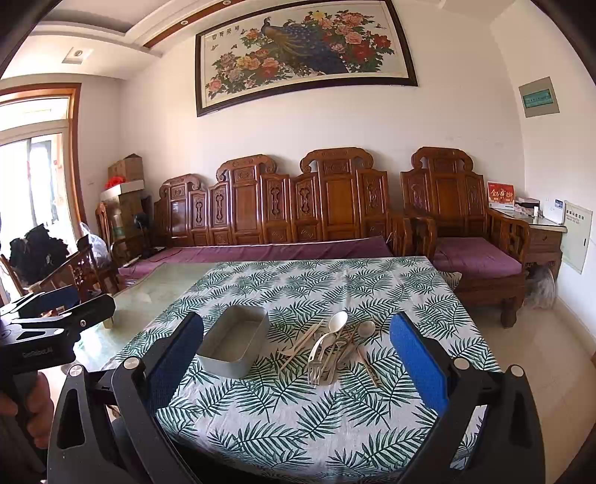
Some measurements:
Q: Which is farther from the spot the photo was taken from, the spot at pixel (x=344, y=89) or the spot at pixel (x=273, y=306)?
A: the spot at pixel (x=344, y=89)
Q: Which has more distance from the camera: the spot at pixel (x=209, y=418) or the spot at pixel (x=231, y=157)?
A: the spot at pixel (x=231, y=157)
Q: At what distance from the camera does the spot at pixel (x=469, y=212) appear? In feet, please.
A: about 4.2 feet
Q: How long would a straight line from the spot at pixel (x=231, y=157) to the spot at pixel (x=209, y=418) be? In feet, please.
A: about 5.8 feet
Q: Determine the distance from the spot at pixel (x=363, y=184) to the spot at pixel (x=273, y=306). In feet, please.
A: about 3.8 feet
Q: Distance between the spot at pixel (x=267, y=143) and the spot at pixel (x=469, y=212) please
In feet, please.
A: about 5.2 feet
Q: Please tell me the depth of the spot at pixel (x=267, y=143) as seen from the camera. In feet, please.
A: about 5.2 feet
